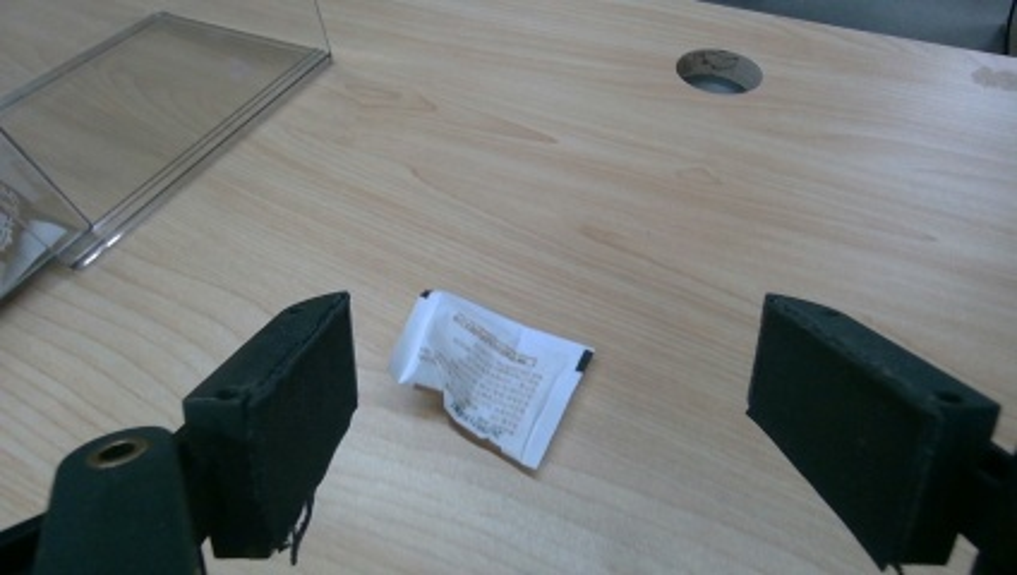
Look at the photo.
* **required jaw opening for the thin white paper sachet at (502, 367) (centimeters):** 4.2
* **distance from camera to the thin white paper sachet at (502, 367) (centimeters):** 19.0
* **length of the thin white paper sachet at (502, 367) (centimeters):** 6.1
